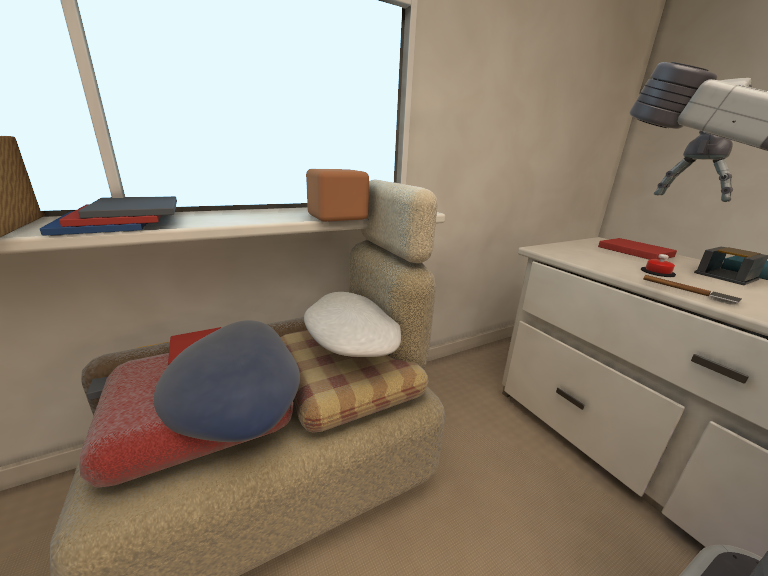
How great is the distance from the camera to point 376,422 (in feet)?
3.29

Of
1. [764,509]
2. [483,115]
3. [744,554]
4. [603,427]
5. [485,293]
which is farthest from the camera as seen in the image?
[485,293]

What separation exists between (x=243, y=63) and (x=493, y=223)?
1.42 meters

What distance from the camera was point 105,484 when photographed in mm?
732

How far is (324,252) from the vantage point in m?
1.48

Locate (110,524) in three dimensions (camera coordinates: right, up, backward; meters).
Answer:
(-0.584, -0.505, -0.706)

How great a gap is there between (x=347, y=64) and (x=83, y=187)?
0.97m

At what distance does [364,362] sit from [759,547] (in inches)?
48.22

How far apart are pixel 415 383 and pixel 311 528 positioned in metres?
0.50

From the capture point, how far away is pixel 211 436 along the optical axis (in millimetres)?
738

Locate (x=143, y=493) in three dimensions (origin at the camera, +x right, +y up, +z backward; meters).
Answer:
(-0.553, -0.473, -0.760)

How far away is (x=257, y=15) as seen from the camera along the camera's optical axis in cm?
105.7

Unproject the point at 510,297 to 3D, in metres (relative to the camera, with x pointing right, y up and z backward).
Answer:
(0.857, -0.064, -2.236)

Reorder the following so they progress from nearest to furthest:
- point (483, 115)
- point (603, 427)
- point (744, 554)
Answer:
1. point (744, 554)
2. point (603, 427)
3. point (483, 115)

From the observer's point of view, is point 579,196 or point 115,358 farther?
point 579,196

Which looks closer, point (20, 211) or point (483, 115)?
point (20, 211)

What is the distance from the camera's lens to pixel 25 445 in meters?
1.19

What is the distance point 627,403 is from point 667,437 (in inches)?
5.40

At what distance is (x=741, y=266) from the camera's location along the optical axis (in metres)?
1.12

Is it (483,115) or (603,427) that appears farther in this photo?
(483,115)

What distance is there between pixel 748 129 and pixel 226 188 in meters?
1.35

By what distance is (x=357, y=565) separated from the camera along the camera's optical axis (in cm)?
100.7

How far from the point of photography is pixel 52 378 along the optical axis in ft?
3.79
